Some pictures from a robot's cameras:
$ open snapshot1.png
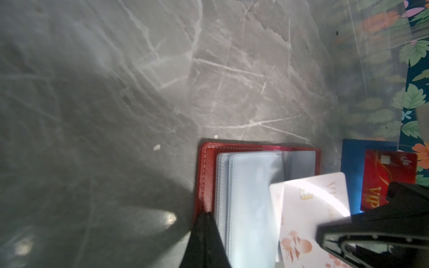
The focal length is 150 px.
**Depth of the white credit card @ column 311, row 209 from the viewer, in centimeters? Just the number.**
12.9

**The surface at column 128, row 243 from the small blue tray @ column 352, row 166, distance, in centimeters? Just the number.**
29.1

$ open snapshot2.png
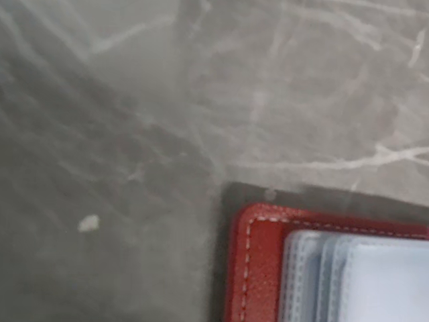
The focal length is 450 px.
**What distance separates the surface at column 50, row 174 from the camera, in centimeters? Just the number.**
8.8

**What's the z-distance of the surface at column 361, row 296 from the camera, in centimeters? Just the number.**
9.4

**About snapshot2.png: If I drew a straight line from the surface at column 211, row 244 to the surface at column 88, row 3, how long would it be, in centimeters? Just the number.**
4.9

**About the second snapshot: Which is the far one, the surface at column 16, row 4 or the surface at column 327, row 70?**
surface at column 327, row 70

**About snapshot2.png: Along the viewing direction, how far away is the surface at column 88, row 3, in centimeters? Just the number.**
9.4

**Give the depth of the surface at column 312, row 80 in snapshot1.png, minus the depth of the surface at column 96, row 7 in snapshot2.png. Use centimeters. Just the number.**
6.9

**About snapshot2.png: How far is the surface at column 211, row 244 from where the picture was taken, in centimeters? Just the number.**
9.7

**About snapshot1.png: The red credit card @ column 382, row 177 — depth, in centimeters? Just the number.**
20.8

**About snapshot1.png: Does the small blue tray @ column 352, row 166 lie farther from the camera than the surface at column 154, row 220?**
Yes.

